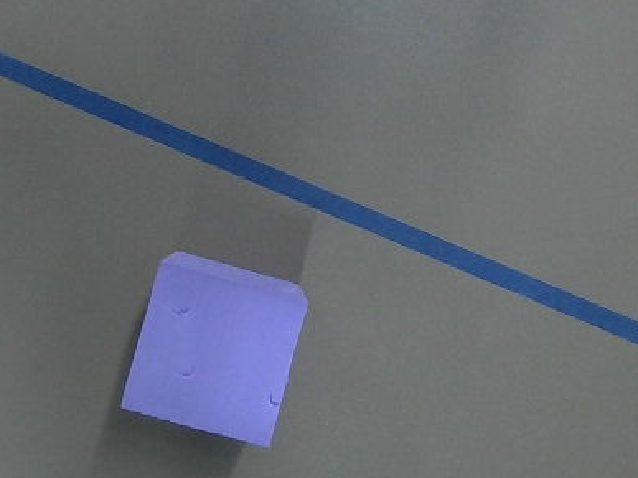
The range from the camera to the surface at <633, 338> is 15 inches.
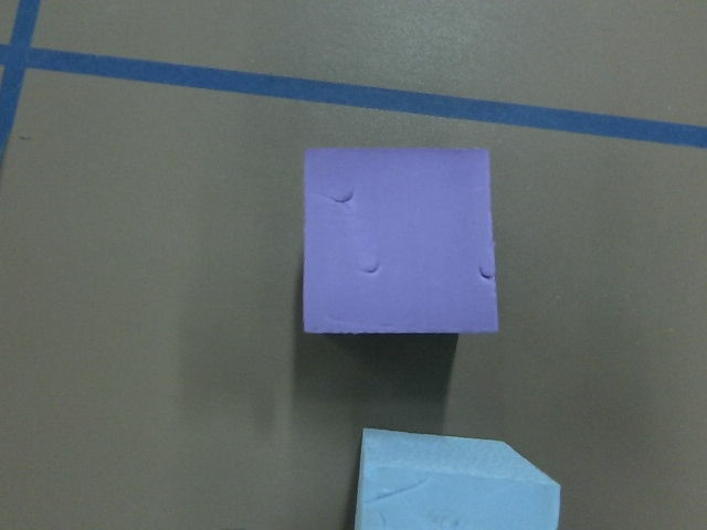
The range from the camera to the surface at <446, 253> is 7 inches.
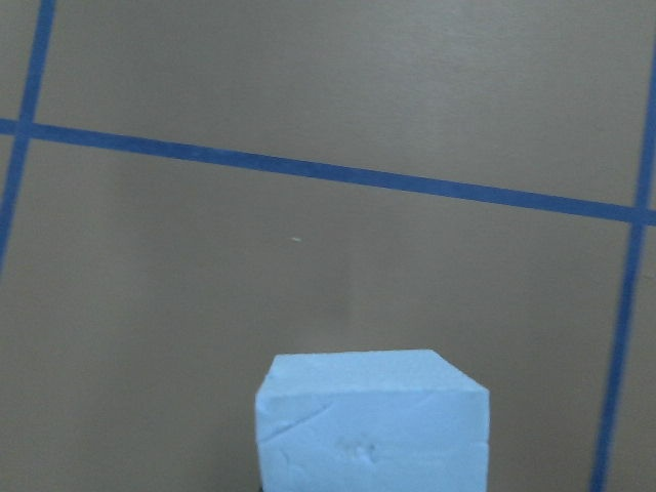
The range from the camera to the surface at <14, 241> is 12 inches.
